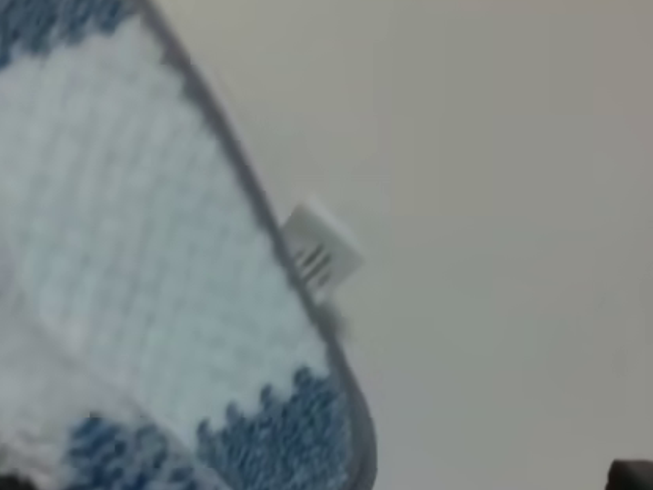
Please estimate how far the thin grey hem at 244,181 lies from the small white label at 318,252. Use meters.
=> 0.023m
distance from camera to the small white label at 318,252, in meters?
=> 0.221m
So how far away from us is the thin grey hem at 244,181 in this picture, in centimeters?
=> 21.8cm
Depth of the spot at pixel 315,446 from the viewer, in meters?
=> 0.211m
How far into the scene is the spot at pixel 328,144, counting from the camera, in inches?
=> 9.4in
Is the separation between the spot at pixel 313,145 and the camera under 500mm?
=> yes
